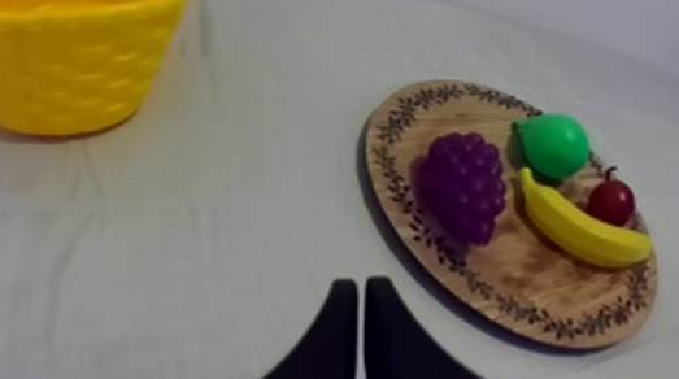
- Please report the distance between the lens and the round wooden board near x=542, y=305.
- 36.7 centimeters.
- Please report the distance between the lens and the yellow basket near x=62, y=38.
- 27.2 centimeters.
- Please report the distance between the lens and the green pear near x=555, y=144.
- 45.9 centimeters.
